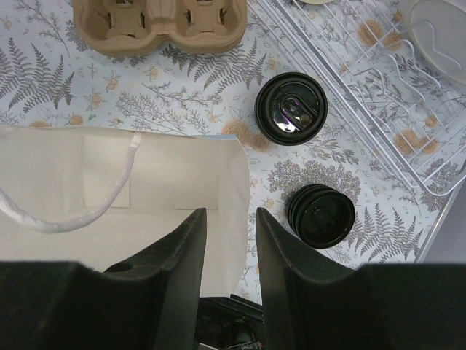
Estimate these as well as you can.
the white plate at 445,14 distance along gripper axis: 271 millimeters
left or right from the fingertips to the white plate at 445,14: right
the brown two-cup cardboard carrier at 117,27 distance (gripper tips): 371 millimeters
